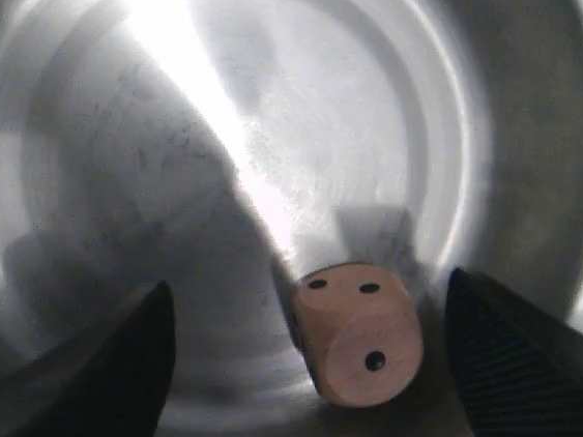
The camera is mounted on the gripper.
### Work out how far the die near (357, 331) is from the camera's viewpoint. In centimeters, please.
Approximately 13.3 cm.

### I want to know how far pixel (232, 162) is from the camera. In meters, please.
0.149 m, roughly.

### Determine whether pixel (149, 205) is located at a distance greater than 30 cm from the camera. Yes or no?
no

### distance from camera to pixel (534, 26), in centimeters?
12.8 cm or so.

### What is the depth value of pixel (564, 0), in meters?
0.119 m from the camera.

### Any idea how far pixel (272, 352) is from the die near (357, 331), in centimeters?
About 3.8 cm apart.

